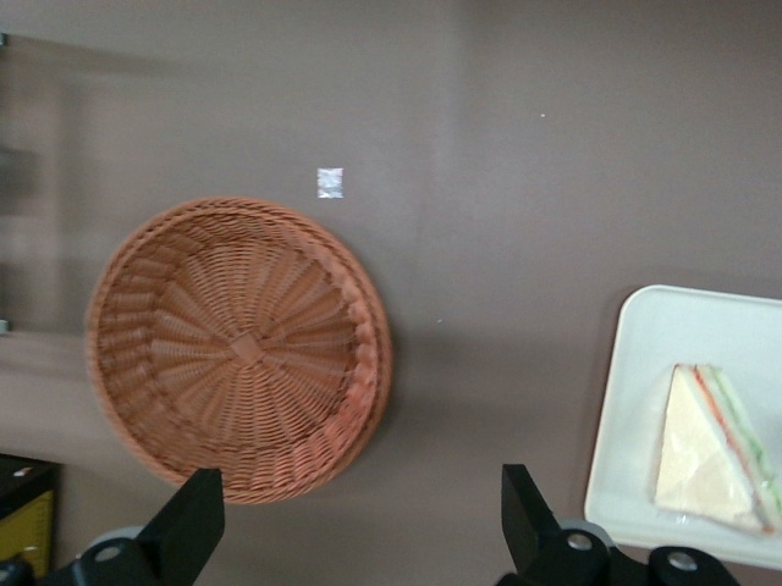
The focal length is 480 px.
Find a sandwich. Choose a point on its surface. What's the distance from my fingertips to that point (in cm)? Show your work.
Where the fingertips would meet: at (359, 451), depth ≈ 16.3 cm
Sandwich: at (715, 453), depth ≈ 46.4 cm
Ahead = object depth - fingertip depth = 46.4 - 16.3 = 30.1 cm
Right of the fingertips ≈ 32.8 cm
Down from the fingertips ≈ 9.9 cm
Straight-line distance = sqrt(ahead^2 + right^2 + down^2) = sqrt(30.1^2 + 32.8^2 + 9.9^2) = 45.6 cm
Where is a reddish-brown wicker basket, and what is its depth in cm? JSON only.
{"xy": [232, 348], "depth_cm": 48.5}
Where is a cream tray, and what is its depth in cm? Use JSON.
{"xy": [635, 403], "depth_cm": 47.0}
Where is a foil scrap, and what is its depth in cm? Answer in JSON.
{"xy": [330, 182], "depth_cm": 47.3}
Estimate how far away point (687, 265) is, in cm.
45.6
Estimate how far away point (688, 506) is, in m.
0.477
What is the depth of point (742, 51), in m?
0.434
